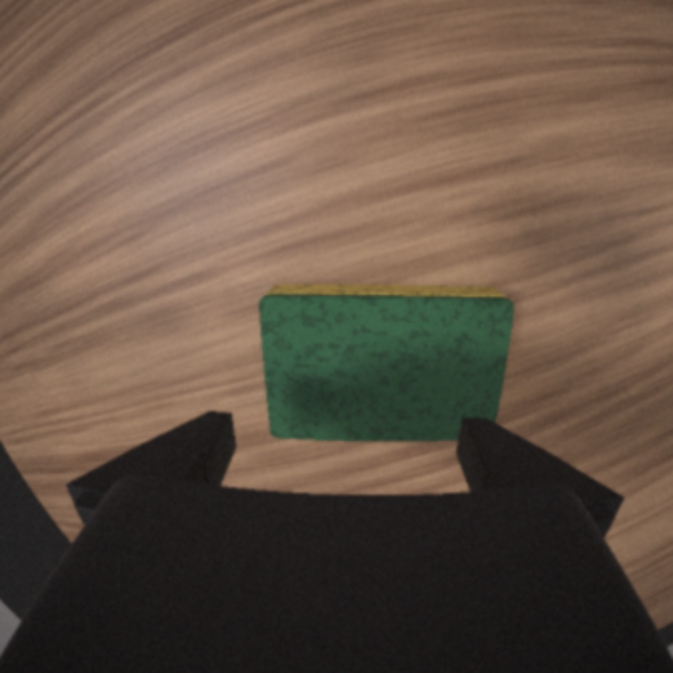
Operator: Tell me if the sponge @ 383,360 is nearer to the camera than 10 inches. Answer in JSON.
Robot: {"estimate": true}
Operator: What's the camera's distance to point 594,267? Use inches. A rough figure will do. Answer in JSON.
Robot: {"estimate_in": 6}
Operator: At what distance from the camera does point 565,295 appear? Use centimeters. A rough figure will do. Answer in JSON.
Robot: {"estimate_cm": 17}
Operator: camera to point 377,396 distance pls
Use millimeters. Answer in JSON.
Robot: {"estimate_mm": 163}
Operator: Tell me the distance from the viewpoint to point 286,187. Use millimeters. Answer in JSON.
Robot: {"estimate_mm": 160}
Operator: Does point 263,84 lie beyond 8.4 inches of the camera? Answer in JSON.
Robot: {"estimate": false}
